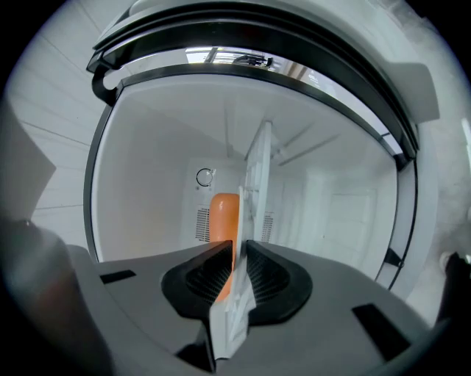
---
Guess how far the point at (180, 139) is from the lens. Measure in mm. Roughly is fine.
166
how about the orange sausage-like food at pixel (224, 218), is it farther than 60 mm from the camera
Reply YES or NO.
YES
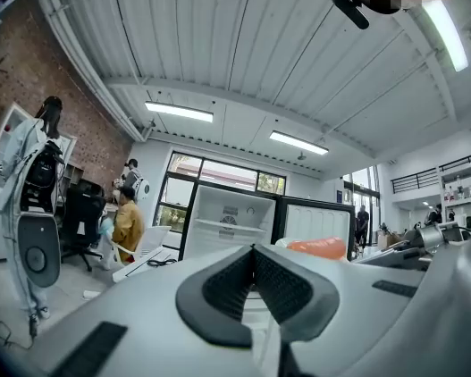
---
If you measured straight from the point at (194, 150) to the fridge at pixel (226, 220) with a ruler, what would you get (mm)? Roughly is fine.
3416
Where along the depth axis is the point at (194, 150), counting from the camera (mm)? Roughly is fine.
3763
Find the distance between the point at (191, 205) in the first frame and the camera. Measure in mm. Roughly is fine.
266
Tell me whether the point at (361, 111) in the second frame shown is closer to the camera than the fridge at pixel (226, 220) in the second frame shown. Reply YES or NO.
NO
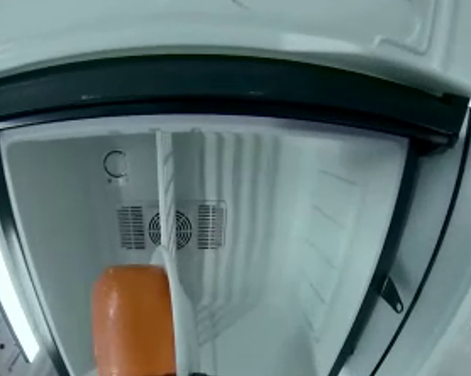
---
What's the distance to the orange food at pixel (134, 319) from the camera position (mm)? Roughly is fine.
106
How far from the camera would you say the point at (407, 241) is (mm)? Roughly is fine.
315
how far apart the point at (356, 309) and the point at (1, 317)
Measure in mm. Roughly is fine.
2845
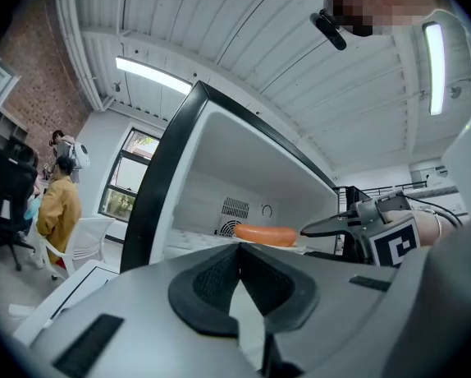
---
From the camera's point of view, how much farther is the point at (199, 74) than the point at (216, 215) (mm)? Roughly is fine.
1062
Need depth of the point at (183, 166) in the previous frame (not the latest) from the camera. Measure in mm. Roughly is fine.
444
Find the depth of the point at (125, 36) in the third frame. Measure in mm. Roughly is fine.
147
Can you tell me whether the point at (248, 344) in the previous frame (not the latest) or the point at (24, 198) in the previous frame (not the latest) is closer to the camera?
point at (24, 198) in the previous frame (not the latest)
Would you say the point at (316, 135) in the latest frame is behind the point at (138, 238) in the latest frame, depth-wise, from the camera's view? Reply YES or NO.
YES
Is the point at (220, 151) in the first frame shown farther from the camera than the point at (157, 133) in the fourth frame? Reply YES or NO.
NO
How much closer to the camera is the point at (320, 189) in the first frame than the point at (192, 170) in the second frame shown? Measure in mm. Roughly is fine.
3532
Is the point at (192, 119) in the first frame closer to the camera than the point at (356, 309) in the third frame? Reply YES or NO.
YES
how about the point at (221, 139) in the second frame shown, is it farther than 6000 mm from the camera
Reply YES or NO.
NO
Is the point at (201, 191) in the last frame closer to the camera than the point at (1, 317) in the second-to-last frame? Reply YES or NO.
YES
